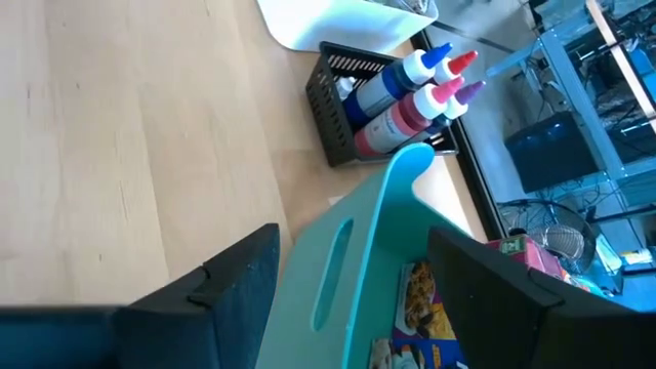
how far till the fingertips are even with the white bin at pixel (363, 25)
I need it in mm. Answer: 273 mm.
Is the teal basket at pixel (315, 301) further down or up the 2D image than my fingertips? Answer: Down.
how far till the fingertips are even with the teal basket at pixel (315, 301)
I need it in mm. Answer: 41 mm.
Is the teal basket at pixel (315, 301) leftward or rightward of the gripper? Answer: Left.
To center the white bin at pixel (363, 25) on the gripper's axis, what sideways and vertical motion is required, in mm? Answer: 26 mm right; 87 mm up.
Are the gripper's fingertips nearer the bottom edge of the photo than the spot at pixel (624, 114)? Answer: Yes.
